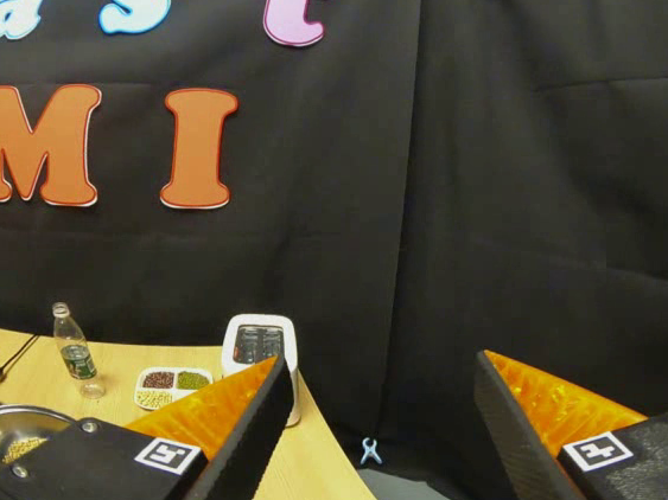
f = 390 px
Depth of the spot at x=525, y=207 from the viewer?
Maybe 65.7 centimeters.

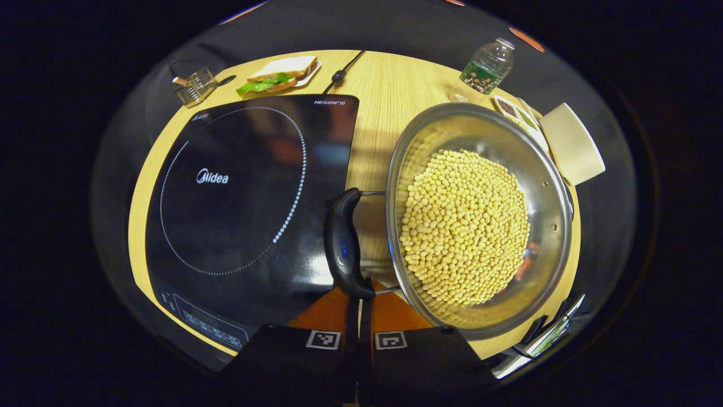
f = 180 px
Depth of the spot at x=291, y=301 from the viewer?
Maybe 10.0 centimeters.

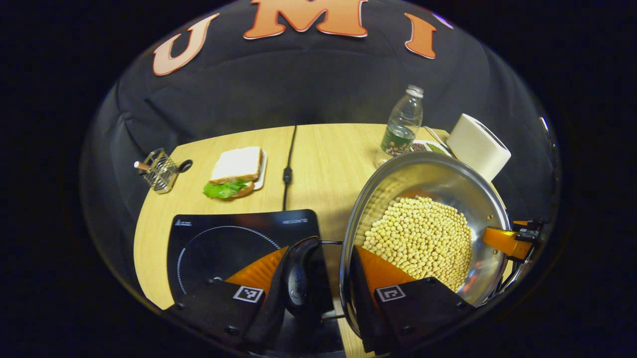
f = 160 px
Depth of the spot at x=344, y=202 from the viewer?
Maybe 26.8 centimeters.

